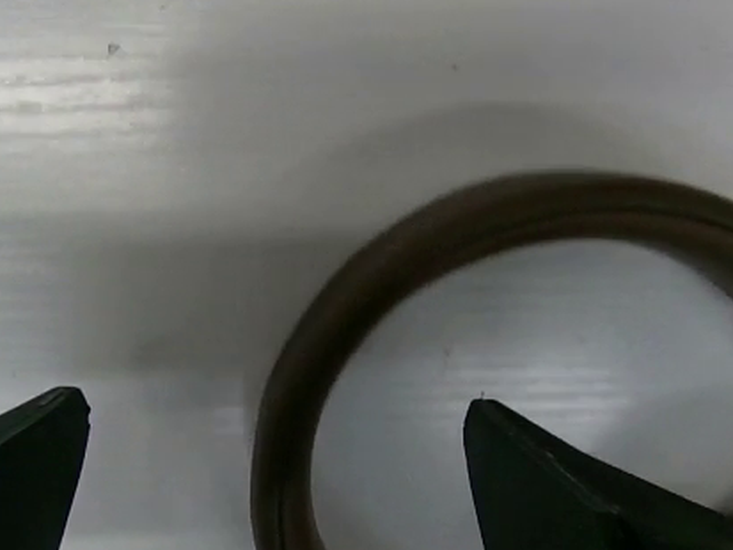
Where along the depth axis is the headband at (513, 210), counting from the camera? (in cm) 15
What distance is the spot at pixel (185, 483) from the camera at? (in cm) 18
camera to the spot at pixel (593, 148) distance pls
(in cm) 18
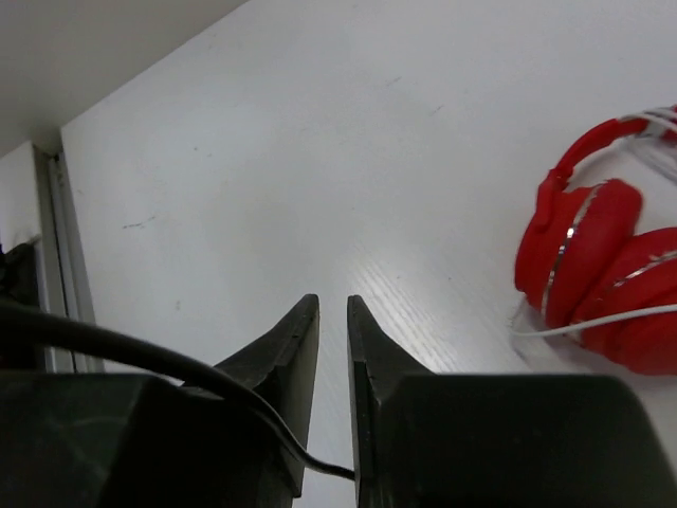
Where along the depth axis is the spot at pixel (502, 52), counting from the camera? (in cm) 39
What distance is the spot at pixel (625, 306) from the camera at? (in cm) 20
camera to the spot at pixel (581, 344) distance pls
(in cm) 23
